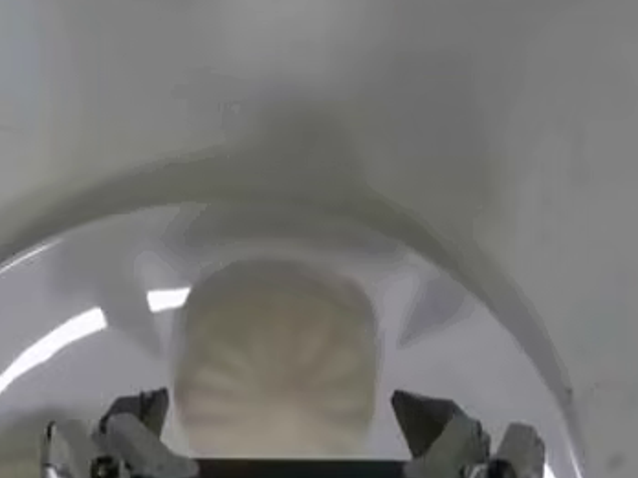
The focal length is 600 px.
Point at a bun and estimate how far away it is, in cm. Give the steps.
Location: (275, 356)
Endpoints: (175, 359), (378, 359)
Span in pixels = 378 - 175 = 203 px
Real span ≈ 8.6 cm
Distance = focal length * real span / span in pixels = 600 * 8.6 / 203 = 25.4 cm
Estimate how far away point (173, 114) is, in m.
0.256
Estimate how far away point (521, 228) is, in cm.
27.5
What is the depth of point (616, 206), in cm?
28.2
